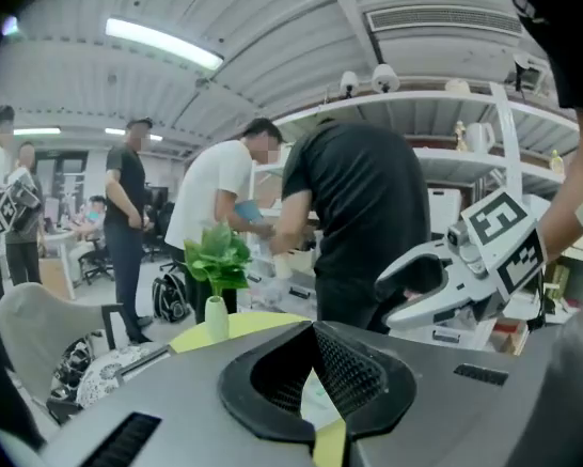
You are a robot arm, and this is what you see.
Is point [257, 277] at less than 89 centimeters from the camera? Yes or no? No
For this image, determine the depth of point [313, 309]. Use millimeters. 1086
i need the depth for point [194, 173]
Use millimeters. 738
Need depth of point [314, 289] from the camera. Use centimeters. 113.5
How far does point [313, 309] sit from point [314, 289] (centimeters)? 14.9
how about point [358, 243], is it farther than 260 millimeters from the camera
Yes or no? Yes
